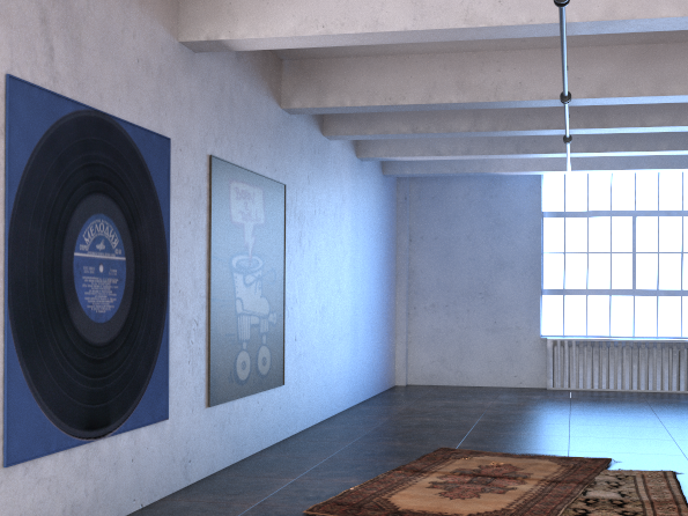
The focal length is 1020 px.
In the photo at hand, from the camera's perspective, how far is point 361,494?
300 inches

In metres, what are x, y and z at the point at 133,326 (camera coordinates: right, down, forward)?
(-1.46, 0.48, 7.09)

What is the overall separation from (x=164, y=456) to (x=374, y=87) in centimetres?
463

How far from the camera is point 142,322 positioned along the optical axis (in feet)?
23.8

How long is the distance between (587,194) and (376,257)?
4037 millimetres

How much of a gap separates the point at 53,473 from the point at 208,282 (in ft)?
9.35

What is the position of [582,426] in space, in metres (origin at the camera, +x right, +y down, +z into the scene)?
(2.83, 2.00, 12.07)

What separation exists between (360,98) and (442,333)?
7831mm

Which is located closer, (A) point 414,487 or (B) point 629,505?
(B) point 629,505

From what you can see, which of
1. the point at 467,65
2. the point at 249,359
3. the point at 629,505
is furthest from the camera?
the point at 467,65

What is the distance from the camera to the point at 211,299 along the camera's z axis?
28.1 feet

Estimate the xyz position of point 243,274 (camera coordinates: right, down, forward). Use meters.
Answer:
(-0.93, 0.16, 9.45)

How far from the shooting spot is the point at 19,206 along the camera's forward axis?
5.65 metres

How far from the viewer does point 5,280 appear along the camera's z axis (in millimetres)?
5507

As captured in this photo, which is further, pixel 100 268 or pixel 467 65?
pixel 467 65

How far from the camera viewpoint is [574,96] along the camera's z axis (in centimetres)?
1008

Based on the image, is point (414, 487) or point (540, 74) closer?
point (414, 487)

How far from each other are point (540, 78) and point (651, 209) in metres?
7.68

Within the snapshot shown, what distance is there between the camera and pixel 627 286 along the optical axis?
17130 millimetres

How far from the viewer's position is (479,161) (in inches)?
632

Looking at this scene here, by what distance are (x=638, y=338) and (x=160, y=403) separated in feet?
37.2

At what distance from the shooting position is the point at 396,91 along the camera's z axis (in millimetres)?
10470

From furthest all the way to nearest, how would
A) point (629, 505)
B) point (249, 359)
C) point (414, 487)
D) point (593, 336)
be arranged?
point (593, 336)
point (249, 359)
point (414, 487)
point (629, 505)
